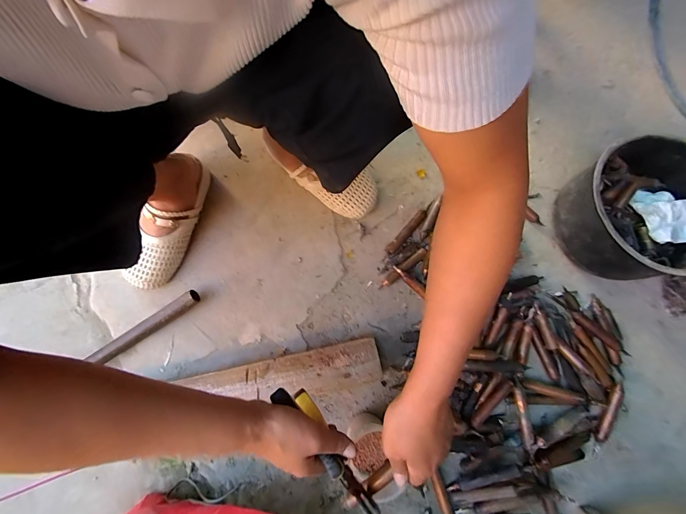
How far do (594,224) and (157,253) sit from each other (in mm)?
713

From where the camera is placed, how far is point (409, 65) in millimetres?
178

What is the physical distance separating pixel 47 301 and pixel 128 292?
0.167 meters

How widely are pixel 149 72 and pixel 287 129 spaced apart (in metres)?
0.096

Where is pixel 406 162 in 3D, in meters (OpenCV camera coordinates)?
(0.130, -0.193, 0.655)

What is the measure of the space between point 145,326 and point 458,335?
1.683 feet

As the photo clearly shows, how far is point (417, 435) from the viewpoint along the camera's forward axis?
1.038 ft

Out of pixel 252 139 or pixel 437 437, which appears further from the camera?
pixel 252 139

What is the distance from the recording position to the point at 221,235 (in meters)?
0.609

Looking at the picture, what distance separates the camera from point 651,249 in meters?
0.557

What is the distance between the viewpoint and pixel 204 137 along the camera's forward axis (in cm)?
63.4

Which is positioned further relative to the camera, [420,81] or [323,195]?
[323,195]

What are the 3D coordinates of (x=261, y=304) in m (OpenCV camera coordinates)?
(-0.149, 0.086, 0.583)

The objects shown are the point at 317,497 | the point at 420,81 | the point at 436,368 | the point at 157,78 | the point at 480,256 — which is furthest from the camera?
the point at 317,497

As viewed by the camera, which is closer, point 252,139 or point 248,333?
point 248,333

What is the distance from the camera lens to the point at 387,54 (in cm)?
18.0

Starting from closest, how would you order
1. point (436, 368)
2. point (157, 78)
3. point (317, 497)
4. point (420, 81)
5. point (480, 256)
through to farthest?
point (420, 81)
point (157, 78)
point (480, 256)
point (436, 368)
point (317, 497)

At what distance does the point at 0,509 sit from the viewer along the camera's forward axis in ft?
1.806

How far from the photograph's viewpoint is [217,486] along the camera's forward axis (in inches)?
20.98

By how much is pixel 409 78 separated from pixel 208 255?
51.6 centimetres

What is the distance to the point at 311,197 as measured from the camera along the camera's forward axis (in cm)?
61.7

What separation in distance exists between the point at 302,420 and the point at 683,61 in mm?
1224

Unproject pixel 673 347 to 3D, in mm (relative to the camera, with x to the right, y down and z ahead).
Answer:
(592, 162, 575)
